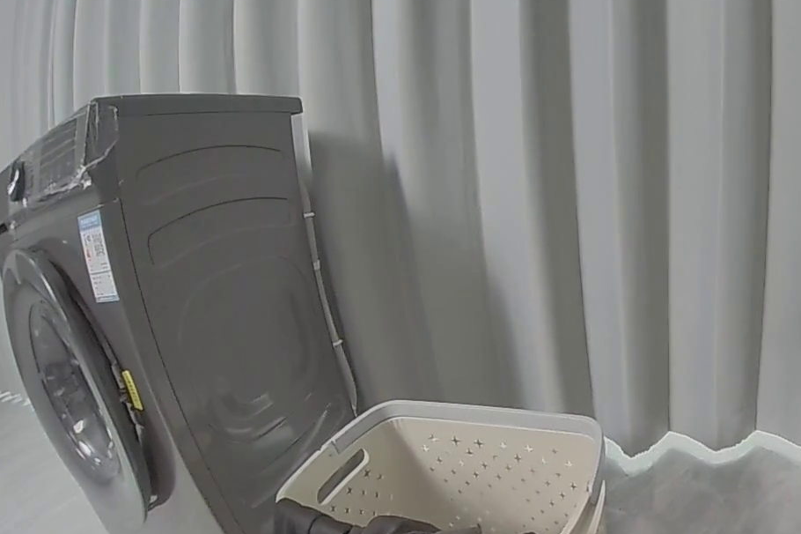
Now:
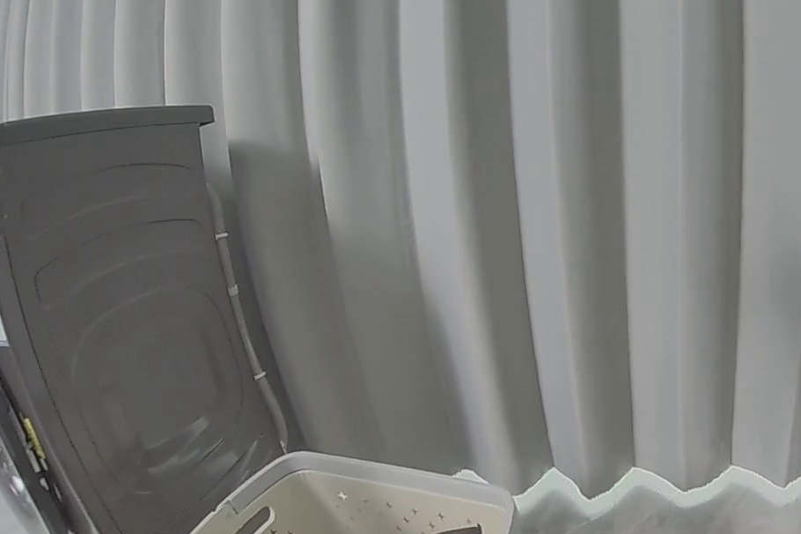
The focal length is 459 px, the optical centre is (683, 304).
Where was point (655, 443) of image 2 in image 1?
[690, 408]
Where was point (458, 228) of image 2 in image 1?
[528, 215]
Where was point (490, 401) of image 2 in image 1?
[548, 368]
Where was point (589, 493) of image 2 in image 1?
[631, 452]
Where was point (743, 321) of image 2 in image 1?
[768, 298]
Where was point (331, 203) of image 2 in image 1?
[410, 192]
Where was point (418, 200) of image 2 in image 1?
[487, 191]
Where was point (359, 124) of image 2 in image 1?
[436, 123]
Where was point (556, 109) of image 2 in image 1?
[617, 116]
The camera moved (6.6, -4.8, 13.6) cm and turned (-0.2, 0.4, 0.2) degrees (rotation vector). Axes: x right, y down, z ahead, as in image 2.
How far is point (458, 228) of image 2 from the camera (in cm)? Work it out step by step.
Same point in image 1: (528, 215)
Lens distortion: too large to triangulate
Estimated depth ≈ 69.4 cm
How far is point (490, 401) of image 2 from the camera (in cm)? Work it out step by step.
Same point in image 1: (548, 368)
Lens distortion: too large to triangulate
Estimated depth ≈ 80.3 cm
